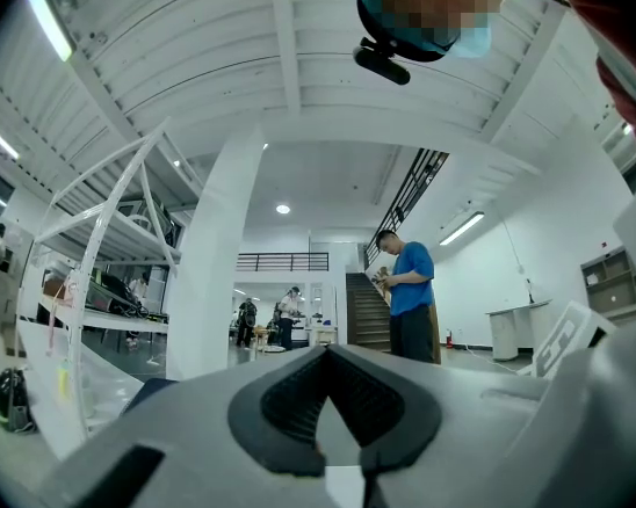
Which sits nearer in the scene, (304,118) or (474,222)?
(304,118)

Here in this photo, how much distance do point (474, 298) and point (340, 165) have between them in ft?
16.03

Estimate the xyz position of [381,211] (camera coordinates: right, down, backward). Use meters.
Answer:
(2.522, -1.711, -6.702)

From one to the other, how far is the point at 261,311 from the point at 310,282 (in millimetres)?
2115

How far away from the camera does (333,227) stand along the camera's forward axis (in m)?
7.05

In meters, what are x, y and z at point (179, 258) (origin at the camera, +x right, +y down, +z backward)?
(-0.817, 0.016, -0.876)

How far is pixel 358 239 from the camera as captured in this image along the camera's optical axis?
7.00m

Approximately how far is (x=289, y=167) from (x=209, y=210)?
4754 millimetres

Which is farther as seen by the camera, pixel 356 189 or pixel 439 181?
pixel 356 189

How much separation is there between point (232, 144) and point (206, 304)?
1163 millimetres

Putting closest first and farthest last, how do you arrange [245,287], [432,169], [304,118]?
1. [304,118]
2. [432,169]
3. [245,287]

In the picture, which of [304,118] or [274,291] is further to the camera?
[274,291]

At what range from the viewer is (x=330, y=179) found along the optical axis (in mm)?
5472

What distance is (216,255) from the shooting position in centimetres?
82.6

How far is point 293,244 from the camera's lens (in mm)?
6419

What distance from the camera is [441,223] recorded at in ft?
9.53

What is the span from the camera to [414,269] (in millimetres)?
1124

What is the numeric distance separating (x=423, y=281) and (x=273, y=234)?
19.825ft

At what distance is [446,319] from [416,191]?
3.01 metres

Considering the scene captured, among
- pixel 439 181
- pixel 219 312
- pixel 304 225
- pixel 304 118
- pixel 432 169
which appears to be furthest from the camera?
pixel 304 225

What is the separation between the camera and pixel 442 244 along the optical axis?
10.298 feet

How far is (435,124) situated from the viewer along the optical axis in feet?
4.29

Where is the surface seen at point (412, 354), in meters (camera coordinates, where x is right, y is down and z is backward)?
(0.637, 0.670, -0.985)
